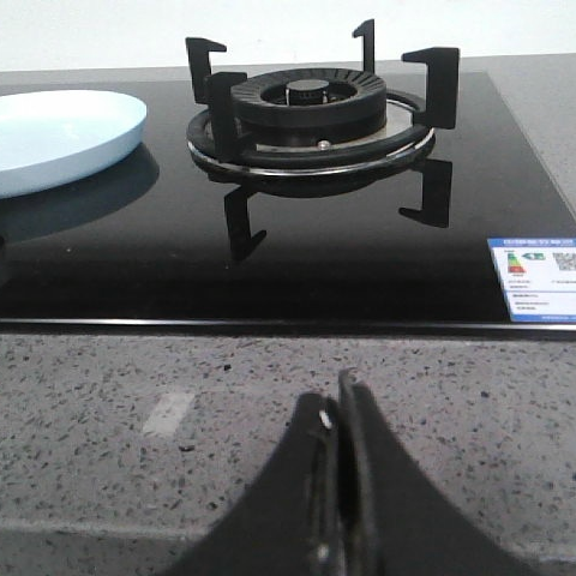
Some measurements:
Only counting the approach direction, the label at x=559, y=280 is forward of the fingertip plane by 13.4 centimeters.
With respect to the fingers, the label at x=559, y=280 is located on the right.
